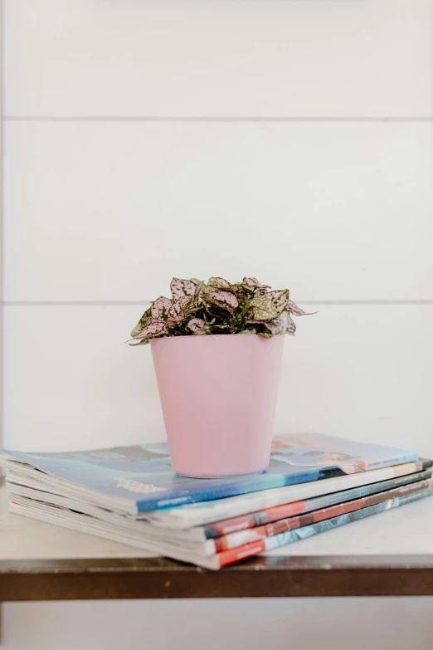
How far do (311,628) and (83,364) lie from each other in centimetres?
53

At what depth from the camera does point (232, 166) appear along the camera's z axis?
2.84 ft

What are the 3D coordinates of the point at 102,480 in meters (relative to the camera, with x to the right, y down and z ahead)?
(-0.11, 0.15, 0.52)

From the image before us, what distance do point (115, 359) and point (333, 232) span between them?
402mm

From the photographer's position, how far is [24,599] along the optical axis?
17.0 inches

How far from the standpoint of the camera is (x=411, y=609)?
0.82m

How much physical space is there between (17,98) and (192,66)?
0.92 feet

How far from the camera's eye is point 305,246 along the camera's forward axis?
2.85ft

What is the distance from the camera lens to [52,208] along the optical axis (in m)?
0.85

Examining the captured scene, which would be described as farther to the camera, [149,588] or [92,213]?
[92,213]

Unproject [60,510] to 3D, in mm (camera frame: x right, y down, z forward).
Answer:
(-158, 187, 548)

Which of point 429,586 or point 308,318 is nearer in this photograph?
point 429,586

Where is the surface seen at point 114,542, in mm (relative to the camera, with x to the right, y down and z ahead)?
(-92, 197, 493)

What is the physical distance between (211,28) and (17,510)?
76 cm

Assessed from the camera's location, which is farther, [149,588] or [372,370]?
[372,370]

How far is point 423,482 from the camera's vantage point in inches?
25.9

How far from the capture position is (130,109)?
0.86 m

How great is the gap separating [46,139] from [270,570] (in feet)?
2.36

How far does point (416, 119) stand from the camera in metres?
0.88

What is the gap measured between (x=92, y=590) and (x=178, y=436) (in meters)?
0.17

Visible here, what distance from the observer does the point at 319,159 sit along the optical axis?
87 centimetres
